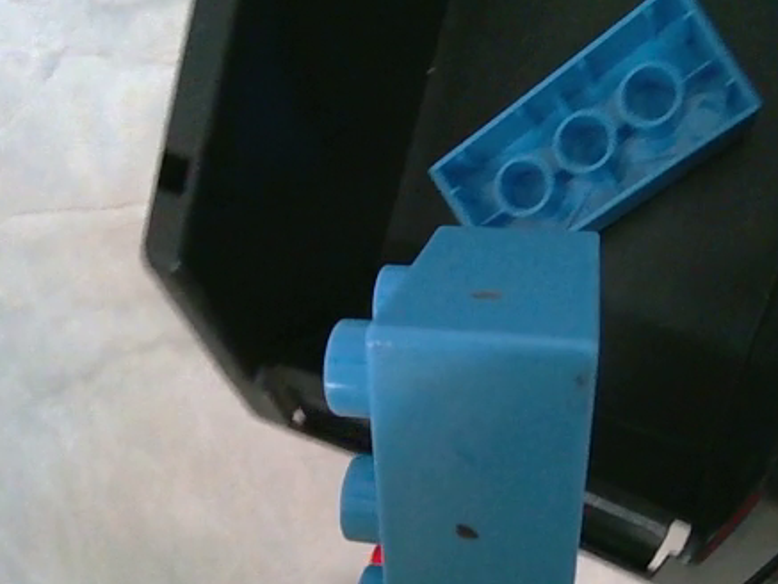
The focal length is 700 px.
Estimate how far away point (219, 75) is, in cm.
11.6
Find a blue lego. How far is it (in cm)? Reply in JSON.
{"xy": [472, 367], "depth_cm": 5.9}
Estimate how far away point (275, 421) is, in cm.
17.5
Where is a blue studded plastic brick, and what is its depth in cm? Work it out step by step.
Position in the image: (654, 95)
Edges: (552, 75), (646, 196)
Span in the image = √((646 - 552)² + (196 - 75)²) = 153 px
Real span ≈ 3.3 cm
Depth = focal length · real span / span in the image = 700 · 3.3 / 153 = 15.1 cm
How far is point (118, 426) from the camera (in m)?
0.237
